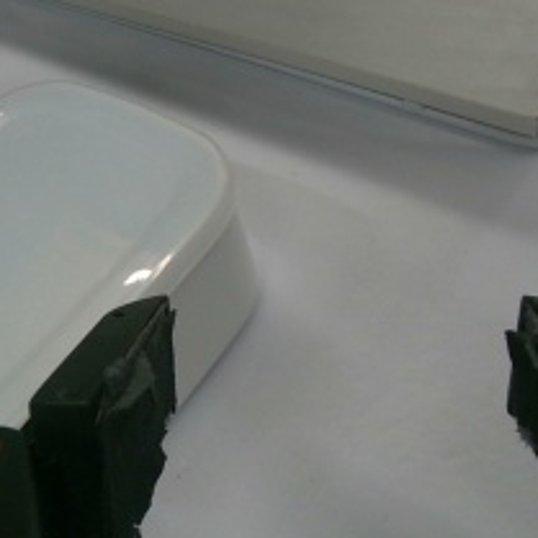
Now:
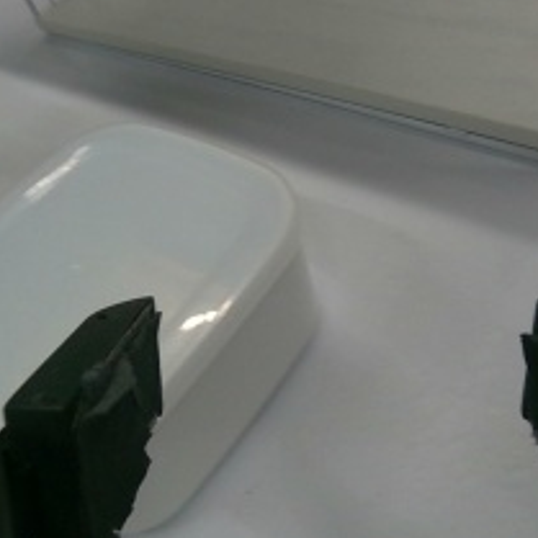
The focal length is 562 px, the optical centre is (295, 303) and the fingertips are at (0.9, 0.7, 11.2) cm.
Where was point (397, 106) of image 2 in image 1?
[351, 76]
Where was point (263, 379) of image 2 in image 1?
[201, 355]
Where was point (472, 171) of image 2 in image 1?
[425, 146]
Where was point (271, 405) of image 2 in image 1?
[209, 382]
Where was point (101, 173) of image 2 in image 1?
[24, 135]
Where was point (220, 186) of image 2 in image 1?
[149, 149]
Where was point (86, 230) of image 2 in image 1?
[4, 196]
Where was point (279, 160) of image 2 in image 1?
[212, 125]
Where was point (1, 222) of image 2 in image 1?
out of view
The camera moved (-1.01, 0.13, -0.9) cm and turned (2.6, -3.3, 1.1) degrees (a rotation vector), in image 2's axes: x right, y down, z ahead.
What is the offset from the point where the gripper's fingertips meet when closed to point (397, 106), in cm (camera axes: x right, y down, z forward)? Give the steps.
In image 1: (351, 76)
Lens distortion: small
Without the rotation = (351, 76) rotated by (-2.6, 3.3, -1.1) degrees = (379, 102)
Shift in x = 379 - 397 = -18 px
Pixels from centre = 379 - 295 = 84 px
Depth = (focal length * move right - pixels from centre * move ahead) / shift = (562 * (-1.01) - 84 * (-0.9)) / (-18) = (-567.62 - (-75.6)) / (-18) = -492.02 / (-18) = 27.3 cm
Right of the camera = (x - centre x) * depth / focal length = (397 - 295) * 27.3 / 562 = 5.0 cm
Down from the camera = (y - centre y) * depth / focal length = (106 - 303) * 27.3 / 562 = -9.6 cm
From the fingertips = (right, down, depth) - fingertips = (5.0, -9.6, 27.3) - (0.9, 0.7, 11.2) = (4.1, -10.3, 16.1) cm
Would the fingertips close on that exact spot? no
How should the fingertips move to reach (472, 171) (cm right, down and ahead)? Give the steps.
In image 1: (425, 146)
Lens distortion: small
Without the rotation = (425, 146) rotated by (-2.6, 3.3, -1.1) degrees = (455, 168)
Shift in x = 455 - 472 = -17 px
Pixels from centre = 455 - 295 = 160 px
Depth = (focal length * move right - pixels from centre * move ahead) / shift = (562 * (-1.01) - 160 * (-0.9)) / (-17) = (-567.62 - (-144)) / (-17) = -423.62 / (-17) = 24.9 cm
Right of the camera = (x - centre x) * depth / focal length = (472 - 295) * 24.9 / 562 = 7.8 cm
Down from the camera = (y - centre y) * depth / focal length = (171 - 303) * 24.9 / 562 = -5.8 cm
From the fingertips = (right, down, depth) - fingertips = (7.8, -5.8, 24.9) - (0.9, 0.7, 11.2) = (6.9, -6.5, 13.7) cm
Would the fingertips close on that exact spot? no
